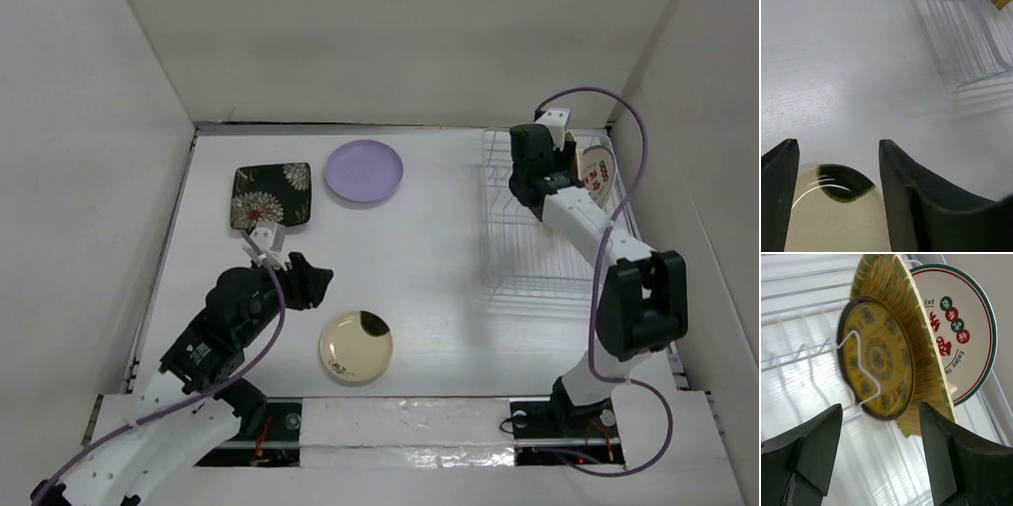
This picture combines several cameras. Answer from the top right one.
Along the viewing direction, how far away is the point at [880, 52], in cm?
46.3 centimeters from the camera.
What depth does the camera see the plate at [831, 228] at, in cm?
Roughly 34.1 centimeters.
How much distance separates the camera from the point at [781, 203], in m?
It's about 0.104 meters away.
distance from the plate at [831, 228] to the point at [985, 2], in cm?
It's about 57.3 centimeters.
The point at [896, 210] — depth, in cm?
The depth is 9.2 centimeters.
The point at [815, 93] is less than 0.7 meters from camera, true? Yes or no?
Yes
